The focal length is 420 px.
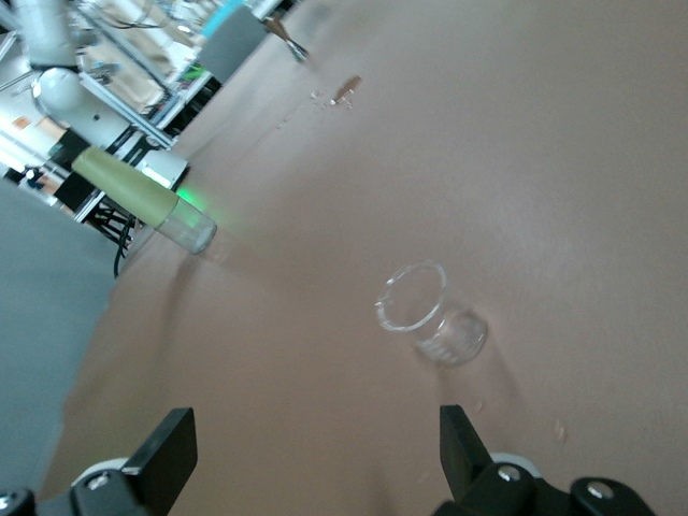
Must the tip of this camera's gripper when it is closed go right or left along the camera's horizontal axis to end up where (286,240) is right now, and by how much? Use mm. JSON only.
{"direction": "left", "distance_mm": 68}

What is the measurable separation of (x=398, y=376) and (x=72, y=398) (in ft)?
2.519

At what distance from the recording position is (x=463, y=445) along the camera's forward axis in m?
0.119

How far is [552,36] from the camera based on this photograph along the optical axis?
410 millimetres

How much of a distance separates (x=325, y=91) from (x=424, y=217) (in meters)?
0.505

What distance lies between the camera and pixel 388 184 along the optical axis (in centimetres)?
46.1

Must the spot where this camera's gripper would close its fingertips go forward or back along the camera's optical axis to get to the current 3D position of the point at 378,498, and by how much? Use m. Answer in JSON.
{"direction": "forward", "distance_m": 0.101}

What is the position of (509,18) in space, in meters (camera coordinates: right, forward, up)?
(0.190, 0.482, 0.282)

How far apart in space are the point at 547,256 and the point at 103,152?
0.660m

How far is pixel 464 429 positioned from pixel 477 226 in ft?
0.769

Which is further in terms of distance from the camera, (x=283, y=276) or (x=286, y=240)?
(x=286, y=240)

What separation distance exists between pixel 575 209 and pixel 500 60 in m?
0.243

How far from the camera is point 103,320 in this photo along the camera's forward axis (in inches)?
37.37

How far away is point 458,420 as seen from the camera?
0.436ft

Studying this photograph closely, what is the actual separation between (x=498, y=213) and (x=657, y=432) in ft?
0.602

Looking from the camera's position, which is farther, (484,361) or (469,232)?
(469,232)

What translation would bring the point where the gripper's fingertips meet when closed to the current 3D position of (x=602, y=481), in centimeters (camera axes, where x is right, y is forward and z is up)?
(7.1, -6.8, 0.8)

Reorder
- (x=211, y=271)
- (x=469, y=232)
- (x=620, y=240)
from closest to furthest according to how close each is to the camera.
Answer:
(x=620, y=240), (x=469, y=232), (x=211, y=271)

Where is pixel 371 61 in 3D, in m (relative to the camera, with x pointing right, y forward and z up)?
(0.043, 0.711, 0.340)

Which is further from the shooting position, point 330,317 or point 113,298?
point 113,298

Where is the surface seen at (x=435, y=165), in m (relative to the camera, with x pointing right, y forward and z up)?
(0.091, 0.421, 0.096)

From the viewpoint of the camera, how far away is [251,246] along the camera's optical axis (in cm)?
61.9

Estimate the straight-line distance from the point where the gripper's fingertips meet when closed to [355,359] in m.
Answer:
0.186

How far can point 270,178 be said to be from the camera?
72.2cm

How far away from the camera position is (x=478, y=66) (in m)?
0.472

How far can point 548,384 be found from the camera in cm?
23.4

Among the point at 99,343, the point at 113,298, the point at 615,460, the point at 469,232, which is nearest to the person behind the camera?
the point at 615,460
